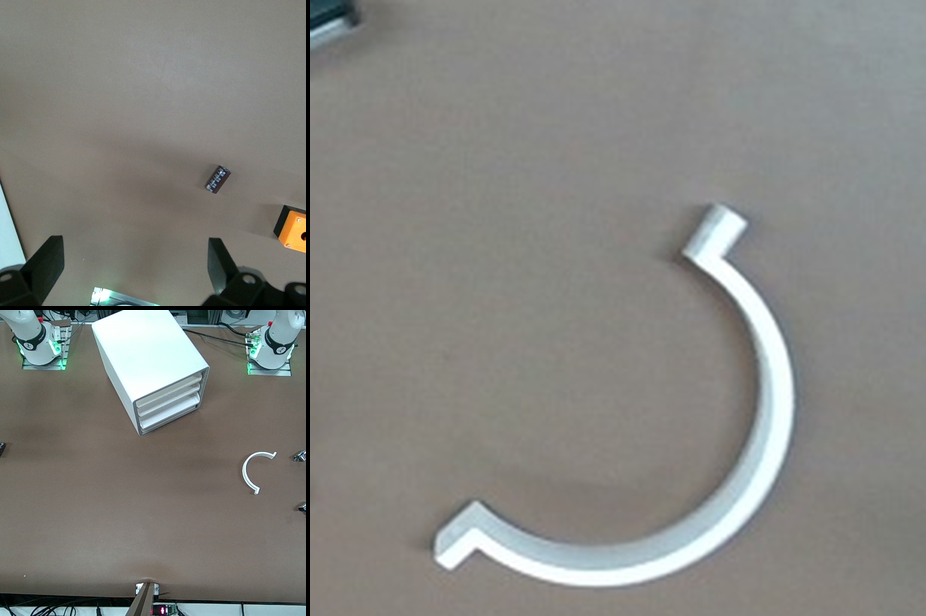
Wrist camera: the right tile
What's the z-distance of the surface at (396,4) from the camera in mm? Roughly is fine.
Answer:
466
Roughly how far is the white C-shaped strip at (712,520) from the surface at (839,7) in the actual scene in mm? Roughly is fine.
Answer:
221
What depth does the camera see the surface at (867,312) at in mm? Roughly is fine.
Answer:
523
Estimate how far from the lens the white C-shaped strip at (712,520) is. Answer in mm. Roughly is fine.
Answer:
523
